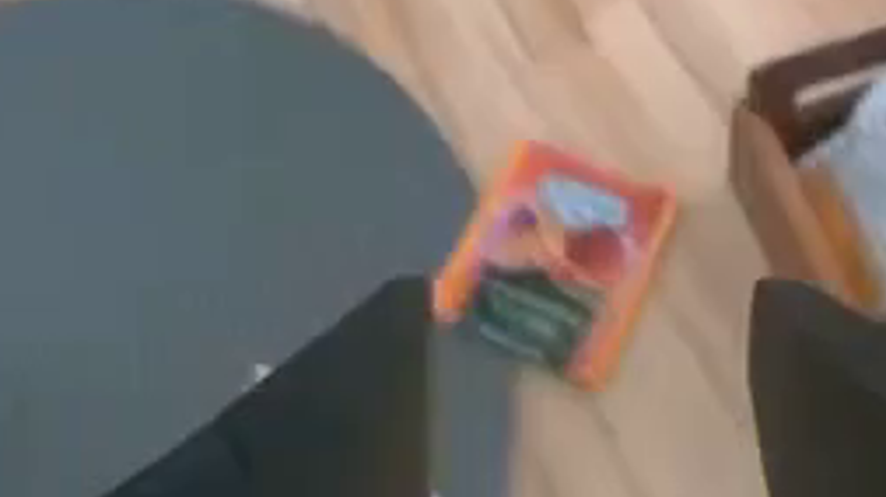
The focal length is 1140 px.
(1) How wide is the orange packet at [551, 267], so I know how far to open the claw? Give it in cm. Round it.
Solution: 7
